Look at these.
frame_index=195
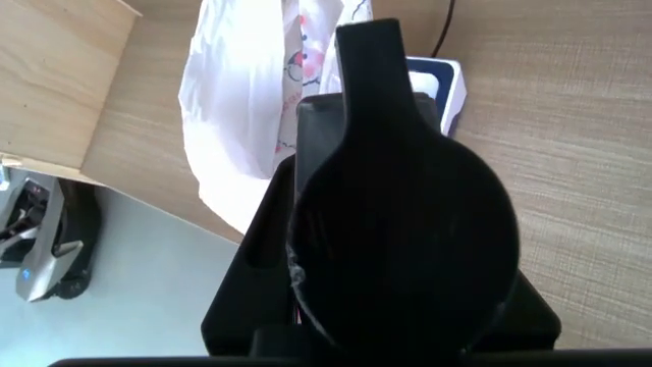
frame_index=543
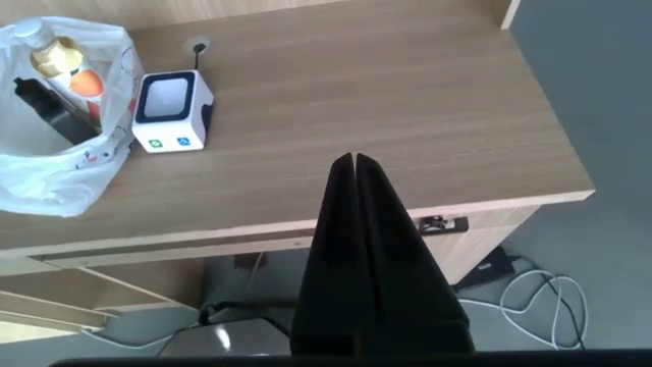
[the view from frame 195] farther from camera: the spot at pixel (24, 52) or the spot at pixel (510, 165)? spot at pixel (24, 52)
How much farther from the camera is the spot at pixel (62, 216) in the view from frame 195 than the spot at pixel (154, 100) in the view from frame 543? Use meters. 0.918
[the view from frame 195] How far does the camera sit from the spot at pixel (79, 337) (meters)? 1.472
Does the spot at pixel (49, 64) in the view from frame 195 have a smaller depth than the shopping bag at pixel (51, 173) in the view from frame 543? no
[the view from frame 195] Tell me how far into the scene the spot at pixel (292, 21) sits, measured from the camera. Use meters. 0.438
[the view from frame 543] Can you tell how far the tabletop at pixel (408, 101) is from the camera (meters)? 0.518
